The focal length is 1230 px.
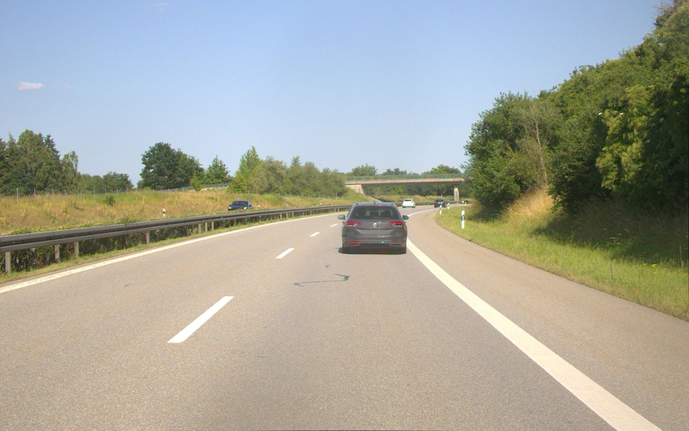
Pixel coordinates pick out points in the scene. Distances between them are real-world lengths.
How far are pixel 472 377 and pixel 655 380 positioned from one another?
153 centimetres

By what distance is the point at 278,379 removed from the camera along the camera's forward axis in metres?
10.2

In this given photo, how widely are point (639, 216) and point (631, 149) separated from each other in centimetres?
498

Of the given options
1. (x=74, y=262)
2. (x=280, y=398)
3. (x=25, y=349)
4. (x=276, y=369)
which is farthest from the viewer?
(x=74, y=262)

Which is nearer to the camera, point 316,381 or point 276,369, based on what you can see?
point 316,381

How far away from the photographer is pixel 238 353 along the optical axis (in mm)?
11781

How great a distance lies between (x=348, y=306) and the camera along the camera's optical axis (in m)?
17.1

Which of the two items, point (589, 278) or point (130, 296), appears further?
point (589, 278)

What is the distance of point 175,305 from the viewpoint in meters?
16.7

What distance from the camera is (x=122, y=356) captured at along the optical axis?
11513 millimetres

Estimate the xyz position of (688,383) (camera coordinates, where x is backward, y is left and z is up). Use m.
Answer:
(-10.29, -2.90, -1.43)

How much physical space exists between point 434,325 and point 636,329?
93.0 inches

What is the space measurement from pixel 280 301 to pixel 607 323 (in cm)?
500

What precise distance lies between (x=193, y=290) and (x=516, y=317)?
5795mm

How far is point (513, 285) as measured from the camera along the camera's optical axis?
21182 millimetres

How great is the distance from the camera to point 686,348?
12.6 m

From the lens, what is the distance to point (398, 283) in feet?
70.5

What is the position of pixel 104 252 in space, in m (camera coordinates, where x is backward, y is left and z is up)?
(-29.73, 5.75, -1.00)

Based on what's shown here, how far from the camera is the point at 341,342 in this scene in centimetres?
1284

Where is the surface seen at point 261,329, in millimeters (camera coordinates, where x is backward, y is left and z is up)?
(-13968, 922, -1331)

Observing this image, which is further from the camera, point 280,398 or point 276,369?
point 276,369

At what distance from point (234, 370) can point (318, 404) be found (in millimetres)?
1843

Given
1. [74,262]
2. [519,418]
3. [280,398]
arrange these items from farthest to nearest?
[74,262] > [280,398] > [519,418]
